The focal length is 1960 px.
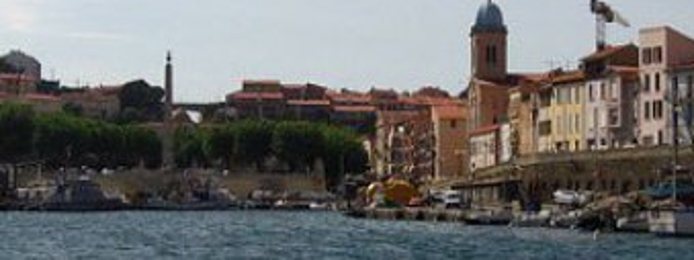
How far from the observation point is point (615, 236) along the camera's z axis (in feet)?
256

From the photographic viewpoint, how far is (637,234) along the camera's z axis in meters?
78.6

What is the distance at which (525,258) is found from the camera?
63.3 m

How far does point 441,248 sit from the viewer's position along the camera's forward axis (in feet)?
239

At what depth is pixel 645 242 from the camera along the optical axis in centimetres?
7173

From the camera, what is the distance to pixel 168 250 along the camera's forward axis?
7454cm

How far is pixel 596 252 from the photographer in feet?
215

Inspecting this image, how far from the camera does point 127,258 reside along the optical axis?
2685 inches
